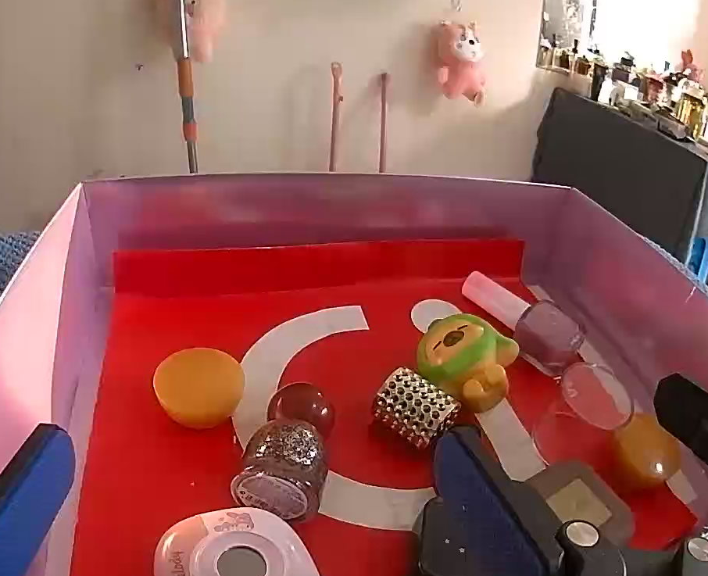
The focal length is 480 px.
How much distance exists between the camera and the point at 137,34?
3.416ft

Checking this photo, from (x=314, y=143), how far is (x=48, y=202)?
0.81 metres

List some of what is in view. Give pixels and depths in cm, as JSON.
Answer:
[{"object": "dark red ball", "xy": [301, 409], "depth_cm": 17.6}, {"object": "shallow pink-walled box", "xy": [6, 363], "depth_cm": 12.6}, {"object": "studded cylinder", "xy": [416, 407], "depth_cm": 19.0}, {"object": "orange dome", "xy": [199, 386], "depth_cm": 18.5}, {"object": "glitter bottle", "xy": [284, 464], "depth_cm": 14.9}, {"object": "purple nail-polish bottle", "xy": [553, 331], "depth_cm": 24.5}]

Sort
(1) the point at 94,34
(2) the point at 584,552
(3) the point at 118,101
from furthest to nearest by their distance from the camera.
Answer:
1. (3) the point at 118,101
2. (1) the point at 94,34
3. (2) the point at 584,552

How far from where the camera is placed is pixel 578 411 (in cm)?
22.4

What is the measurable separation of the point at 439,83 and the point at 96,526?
1.44 m

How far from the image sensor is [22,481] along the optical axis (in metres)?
0.07

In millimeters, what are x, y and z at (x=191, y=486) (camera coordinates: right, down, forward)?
(-58, 74, 161)

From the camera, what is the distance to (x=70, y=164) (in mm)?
1167

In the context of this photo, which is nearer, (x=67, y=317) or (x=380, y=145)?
(x=67, y=317)

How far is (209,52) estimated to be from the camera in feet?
3.43

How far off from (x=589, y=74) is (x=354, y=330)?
1.58 m

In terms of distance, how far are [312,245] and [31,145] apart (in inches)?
49.65

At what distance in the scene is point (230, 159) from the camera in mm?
1301

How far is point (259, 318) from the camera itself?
0.25m

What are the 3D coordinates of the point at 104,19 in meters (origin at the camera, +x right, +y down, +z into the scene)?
(-0.607, -0.712, 0.989)

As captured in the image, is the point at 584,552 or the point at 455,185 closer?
the point at 584,552

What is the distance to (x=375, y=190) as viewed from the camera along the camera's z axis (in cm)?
27.0
